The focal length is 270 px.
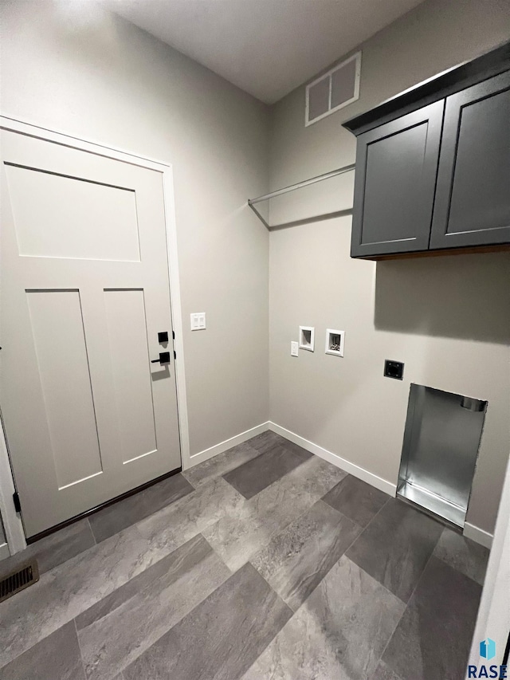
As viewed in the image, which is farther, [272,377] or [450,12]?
[272,377]

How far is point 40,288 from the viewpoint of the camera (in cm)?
141

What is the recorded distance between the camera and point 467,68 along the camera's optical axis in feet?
3.43

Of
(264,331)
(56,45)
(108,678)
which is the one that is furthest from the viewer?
(264,331)

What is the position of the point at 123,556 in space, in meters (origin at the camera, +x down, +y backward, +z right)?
(1.18, -1.46, -0.72)

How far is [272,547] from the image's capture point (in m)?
1.50

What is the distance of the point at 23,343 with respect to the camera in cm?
140

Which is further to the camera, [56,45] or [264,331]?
[264,331]

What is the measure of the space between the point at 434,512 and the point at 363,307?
1406mm

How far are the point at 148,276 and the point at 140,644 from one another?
1.82 m

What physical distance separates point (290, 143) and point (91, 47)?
1371 millimetres

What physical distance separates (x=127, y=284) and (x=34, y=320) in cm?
52

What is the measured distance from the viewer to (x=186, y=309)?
197 centimetres

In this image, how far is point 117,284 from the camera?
5.42 feet

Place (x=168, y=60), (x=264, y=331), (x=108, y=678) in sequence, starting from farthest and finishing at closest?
(x=264, y=331)
(x=168, y=60)
(x=108, y=678)

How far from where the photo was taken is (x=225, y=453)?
238 cm

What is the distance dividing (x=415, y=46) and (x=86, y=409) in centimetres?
280

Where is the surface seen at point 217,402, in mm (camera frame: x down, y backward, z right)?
(540, -2285, -324)

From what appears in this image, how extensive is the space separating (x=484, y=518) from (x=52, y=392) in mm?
2552

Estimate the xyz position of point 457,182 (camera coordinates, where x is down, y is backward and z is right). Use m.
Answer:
(-0.69, -1.17, 0.89)

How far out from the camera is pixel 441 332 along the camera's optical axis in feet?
5.08

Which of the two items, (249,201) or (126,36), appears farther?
(249,201)

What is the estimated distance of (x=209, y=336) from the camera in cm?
214
